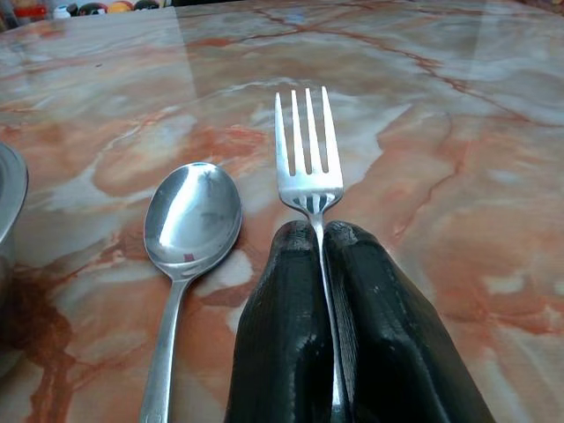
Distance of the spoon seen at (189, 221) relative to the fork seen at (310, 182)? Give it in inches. I'd say 1.9 in.
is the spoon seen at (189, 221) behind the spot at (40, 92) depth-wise No.
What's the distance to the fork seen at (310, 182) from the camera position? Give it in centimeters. 13.5 cm, roughly.
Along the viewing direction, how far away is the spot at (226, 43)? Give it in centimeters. It's 43.8 cm away.
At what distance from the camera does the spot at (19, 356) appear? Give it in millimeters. Around 119 mm.
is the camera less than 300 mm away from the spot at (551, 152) Yes.
